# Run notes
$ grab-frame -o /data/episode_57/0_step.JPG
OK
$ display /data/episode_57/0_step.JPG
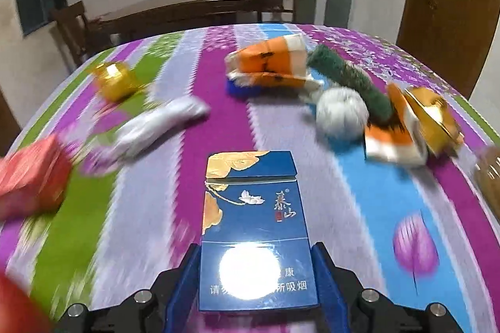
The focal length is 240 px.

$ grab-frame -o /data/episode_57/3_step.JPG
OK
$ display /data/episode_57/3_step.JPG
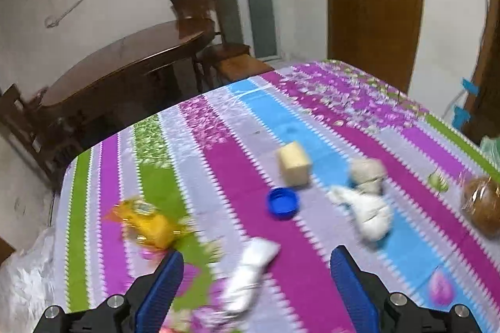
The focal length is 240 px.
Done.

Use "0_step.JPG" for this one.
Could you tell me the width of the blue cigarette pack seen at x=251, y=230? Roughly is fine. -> about 0.05 metres
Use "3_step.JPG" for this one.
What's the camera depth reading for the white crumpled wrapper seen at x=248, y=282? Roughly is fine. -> about 0.22 metres
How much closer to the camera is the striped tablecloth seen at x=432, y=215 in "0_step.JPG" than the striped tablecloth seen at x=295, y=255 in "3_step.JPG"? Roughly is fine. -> 0.11 metres
